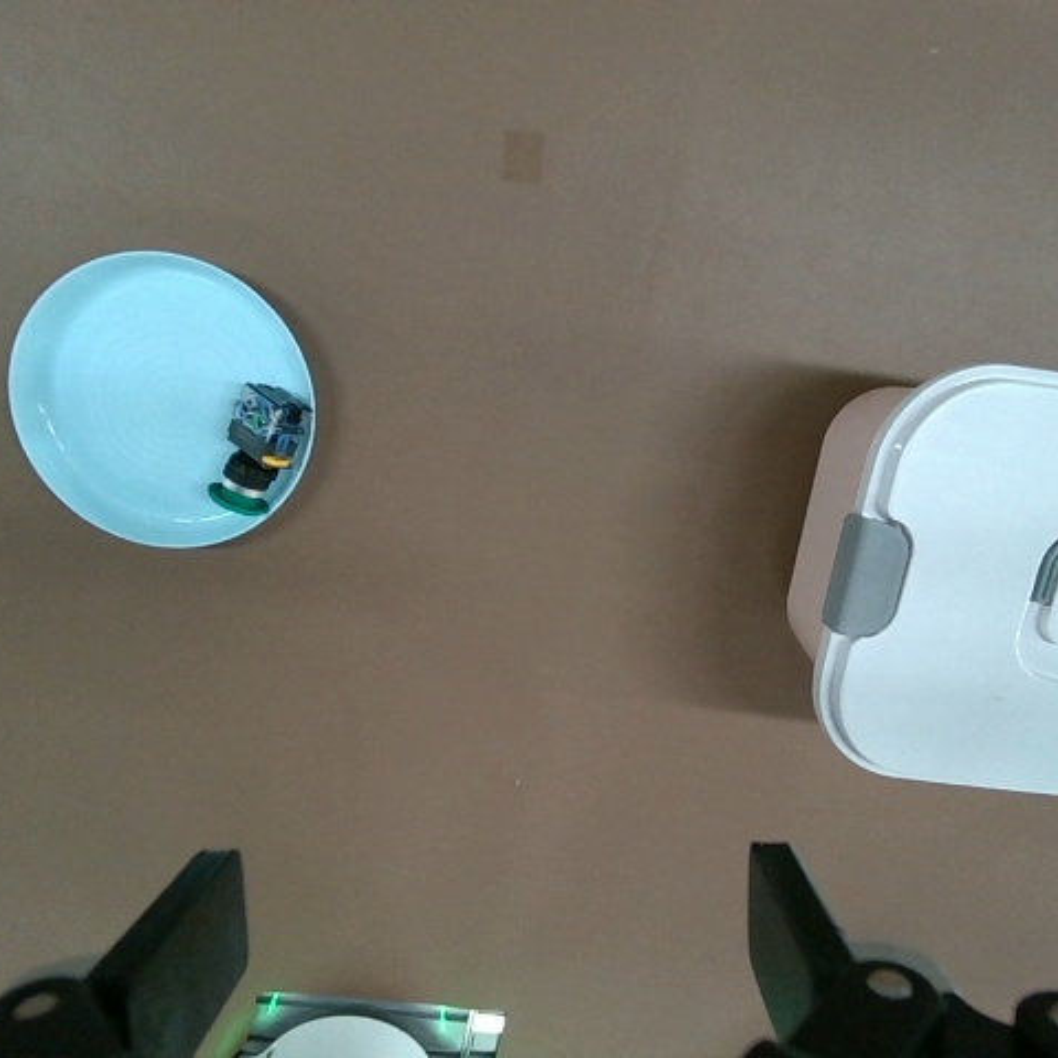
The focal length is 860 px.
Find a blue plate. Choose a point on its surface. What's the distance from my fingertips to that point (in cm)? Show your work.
Where the fingertips would meet: at (502, 861), depth ~ 16.4 cm
Blue plate: at (135, 353), depth ~ 53.9 cm
Ahead = object depth - fingertip depth = 53.9 - 16.4 = 37.5 cm
Right of the fingertips ~ -25.6 cm
Down from the fingertips ~ -17.9 cm
Distance = sqrt(ahead**2 + right**2 + down**2) = sqrt(37.5**2 + (-25.6)**2 + (-17.9)**2) = 48.8 cm
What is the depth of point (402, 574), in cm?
59.3
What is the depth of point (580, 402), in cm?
57.1
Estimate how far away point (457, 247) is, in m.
0.54
